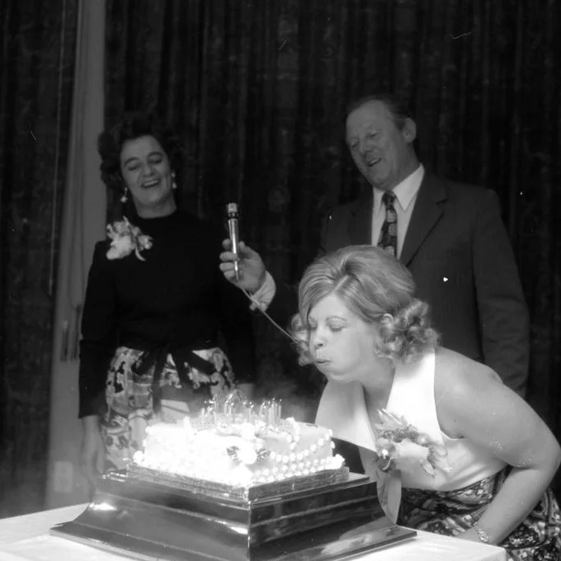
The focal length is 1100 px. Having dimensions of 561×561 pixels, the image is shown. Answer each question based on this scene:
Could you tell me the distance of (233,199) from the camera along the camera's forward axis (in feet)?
13.4

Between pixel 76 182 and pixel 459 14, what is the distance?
1583mm

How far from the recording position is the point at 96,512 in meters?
1.79

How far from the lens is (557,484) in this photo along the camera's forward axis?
160 inches

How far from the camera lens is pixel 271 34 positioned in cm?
407

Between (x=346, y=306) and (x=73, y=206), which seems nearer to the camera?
(x=346, y=306)

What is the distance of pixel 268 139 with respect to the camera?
4.09 m

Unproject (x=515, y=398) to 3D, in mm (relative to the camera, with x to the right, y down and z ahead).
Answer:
(448, 224, 2086)

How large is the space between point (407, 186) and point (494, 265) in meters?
0.34

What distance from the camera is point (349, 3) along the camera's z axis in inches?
159

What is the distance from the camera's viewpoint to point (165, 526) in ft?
5.51

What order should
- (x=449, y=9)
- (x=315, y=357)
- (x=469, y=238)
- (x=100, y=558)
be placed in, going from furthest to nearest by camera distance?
(x=449, y=9) > (x=469, y=238) > (x=315, y=357) > (x=100, y=558)

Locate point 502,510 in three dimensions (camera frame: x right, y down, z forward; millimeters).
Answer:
(420, 434, 2075)

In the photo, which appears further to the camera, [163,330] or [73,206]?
[73,206]

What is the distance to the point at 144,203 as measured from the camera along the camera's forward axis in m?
3.15

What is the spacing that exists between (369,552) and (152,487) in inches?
13.9

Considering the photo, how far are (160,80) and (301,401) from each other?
1301 millimetres

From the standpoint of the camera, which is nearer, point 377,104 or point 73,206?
point 377,104

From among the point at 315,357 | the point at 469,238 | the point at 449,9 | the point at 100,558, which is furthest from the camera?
the point at 449,9

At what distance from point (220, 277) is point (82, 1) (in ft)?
5.09

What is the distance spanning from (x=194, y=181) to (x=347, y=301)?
84.7 inches

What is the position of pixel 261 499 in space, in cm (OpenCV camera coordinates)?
(-3, 32, 163)

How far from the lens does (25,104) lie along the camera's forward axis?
414 centimetres
